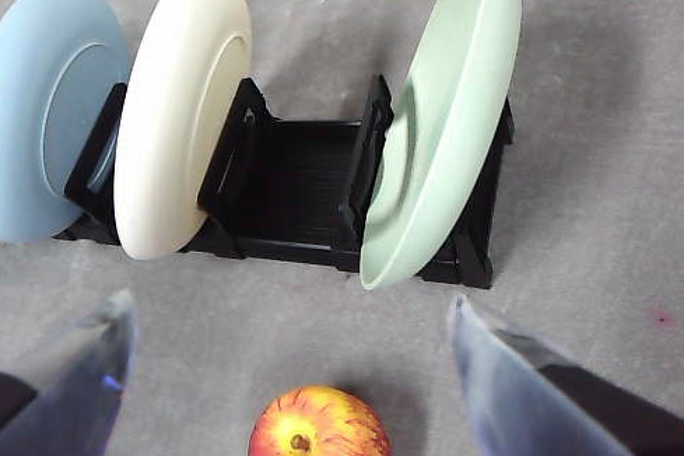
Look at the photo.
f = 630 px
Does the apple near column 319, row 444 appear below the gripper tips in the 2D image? yes
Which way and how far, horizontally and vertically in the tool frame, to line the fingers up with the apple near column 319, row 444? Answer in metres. 0.013 metres to the right and 0.159 metres down
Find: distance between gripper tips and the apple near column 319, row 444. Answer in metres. 0.208 metres
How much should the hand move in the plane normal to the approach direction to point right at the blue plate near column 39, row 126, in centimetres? 16.7 centimetres to the left and 3.8 centimetres down
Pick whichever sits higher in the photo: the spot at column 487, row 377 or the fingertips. the fingertips
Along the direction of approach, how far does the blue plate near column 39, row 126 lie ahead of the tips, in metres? 0.289 metres
